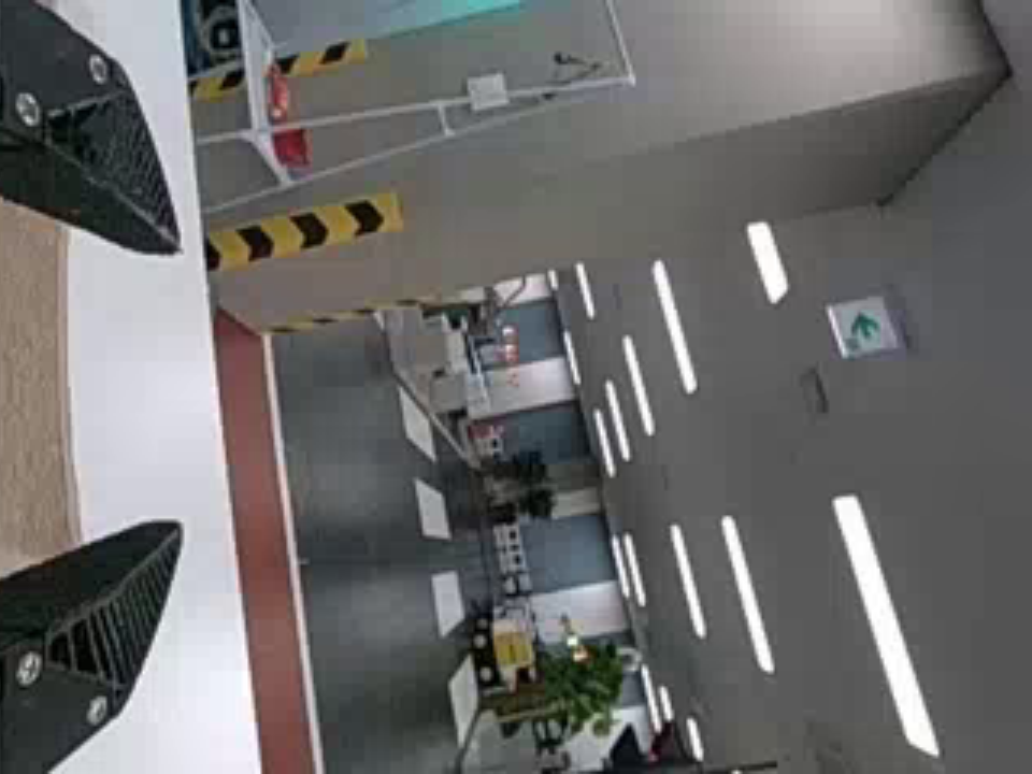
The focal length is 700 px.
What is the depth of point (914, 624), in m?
3.32
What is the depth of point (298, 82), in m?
2.46
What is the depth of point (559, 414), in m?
12.73
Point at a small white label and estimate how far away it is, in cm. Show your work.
Position in the image: (862, 320)
Edge pixels: (835, 333), (892, 321)
Span in pixels = √((892 - 835)² + (333 - 321)²) = 58 px
Real span ≈ 23.7 cm
Distance from the camera = focal length · real span / span in pixels = 700 · 23.7 / 58 = 286.0 cm
